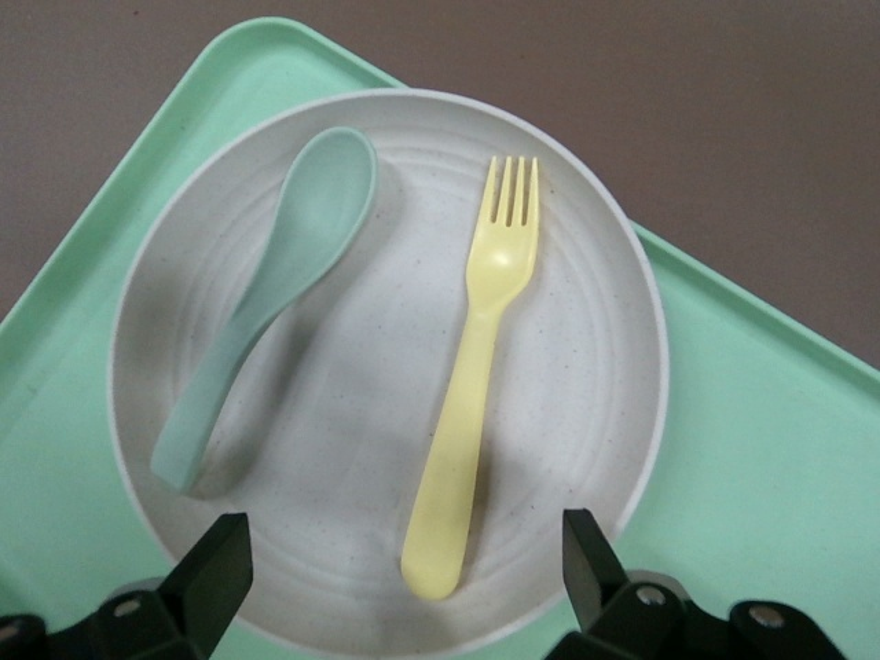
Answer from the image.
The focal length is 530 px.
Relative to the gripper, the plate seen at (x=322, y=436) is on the left.
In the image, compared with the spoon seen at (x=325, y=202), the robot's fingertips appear lower.
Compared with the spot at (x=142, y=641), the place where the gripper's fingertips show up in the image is higher.
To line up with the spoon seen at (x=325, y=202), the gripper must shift left.
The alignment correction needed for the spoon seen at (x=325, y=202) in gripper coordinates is 3.4cm to the left and 10.4cm up.
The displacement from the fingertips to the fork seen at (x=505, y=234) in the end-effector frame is 3.4cm to the right, 9.1cm up and 4.4cm forward.
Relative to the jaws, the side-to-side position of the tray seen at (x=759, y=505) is 12.0cm to the right.
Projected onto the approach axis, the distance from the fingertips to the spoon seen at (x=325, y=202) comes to 5.4cm.
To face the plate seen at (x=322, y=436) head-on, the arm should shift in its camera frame up.
